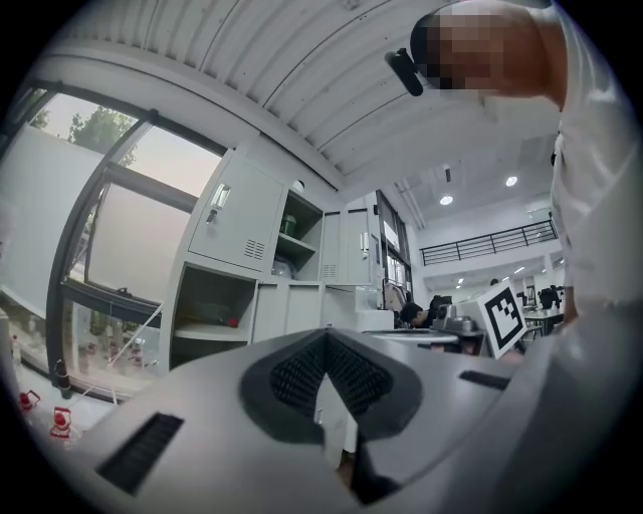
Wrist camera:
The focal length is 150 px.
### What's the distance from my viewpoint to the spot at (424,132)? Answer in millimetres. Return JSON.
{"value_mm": 1033}

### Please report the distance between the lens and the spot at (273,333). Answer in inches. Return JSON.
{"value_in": 16.6}

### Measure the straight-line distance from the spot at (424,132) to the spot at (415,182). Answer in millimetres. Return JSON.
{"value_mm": 3735}

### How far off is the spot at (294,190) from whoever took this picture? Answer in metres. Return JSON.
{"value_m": 0.721}

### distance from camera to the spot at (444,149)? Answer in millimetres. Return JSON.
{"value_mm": 1036}

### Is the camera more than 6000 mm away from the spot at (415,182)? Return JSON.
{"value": false}

